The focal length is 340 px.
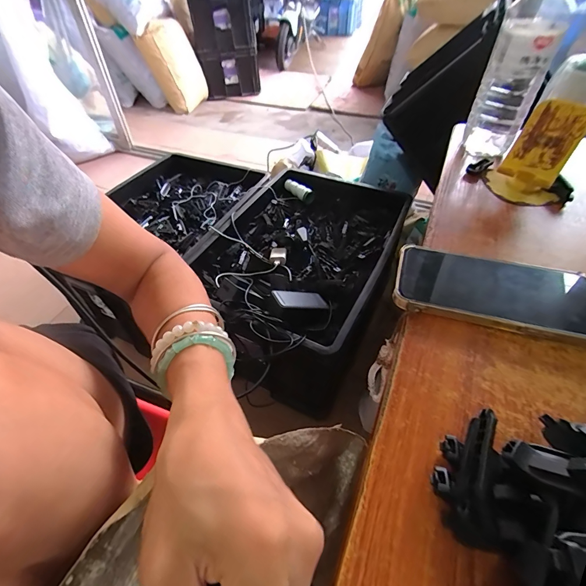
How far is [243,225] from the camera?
0.953m

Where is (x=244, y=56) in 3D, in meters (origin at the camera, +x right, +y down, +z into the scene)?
(-0.336, -1.621, 2.285)

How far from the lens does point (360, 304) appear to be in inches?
28.10

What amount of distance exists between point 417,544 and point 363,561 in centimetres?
3.3

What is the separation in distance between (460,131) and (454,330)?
465 mm

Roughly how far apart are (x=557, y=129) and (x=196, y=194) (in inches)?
35.85

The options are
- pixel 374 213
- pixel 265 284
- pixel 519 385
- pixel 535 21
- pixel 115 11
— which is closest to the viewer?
pixel 519 385

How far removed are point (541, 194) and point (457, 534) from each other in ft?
1.377

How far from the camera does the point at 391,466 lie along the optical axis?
8.71 inches

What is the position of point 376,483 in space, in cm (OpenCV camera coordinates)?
(5.2, 12.0, 21.4)

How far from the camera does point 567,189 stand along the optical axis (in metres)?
0.419

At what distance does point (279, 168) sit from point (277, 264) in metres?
0.595

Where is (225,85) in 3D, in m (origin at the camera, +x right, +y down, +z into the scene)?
(-0.489, -1.486, 2.384)

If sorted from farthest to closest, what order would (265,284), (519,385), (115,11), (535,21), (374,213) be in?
1. (115,11)
2. (374,213)
3. (265,284)
4. (535,21)
5. (519,385)

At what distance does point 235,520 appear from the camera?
0.119 m

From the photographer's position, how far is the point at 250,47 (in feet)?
7.537

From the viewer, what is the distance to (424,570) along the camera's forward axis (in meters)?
0.186

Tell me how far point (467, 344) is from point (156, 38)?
2.631m

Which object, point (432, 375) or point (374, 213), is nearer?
point (432, 375)

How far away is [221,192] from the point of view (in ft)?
3.507

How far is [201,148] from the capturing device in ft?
6.689

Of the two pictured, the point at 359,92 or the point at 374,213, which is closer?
the point at 374,213

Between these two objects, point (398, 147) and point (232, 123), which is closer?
point (398, 147)
